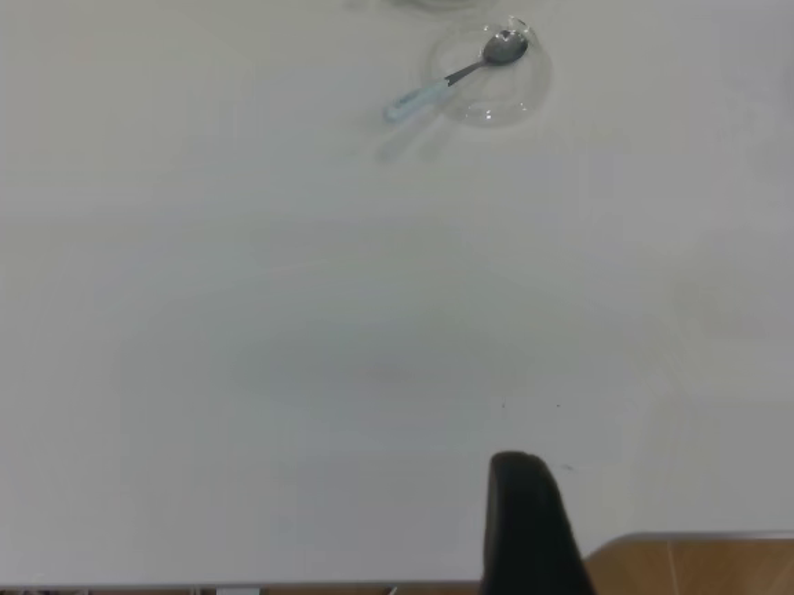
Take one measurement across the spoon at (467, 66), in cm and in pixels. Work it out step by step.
Physical size ≈ 11.7 cm
Endpoints: (384, 111), (524, 37)
Size in pixels = √((524 − 384)² + (111 − 37)²) = 158 px
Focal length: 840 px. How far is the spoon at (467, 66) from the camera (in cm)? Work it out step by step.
Depth = focal length × physical size / size in pixels = 840 × 11.7 / 158 = 62.2 cm
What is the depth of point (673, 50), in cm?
59.5
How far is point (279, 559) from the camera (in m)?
0.445
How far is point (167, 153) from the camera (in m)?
0.562
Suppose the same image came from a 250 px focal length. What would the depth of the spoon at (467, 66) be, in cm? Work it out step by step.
Depth = focal length × physical size / size in pixels = 250 × 11.7 / 158 = 18.5 cm
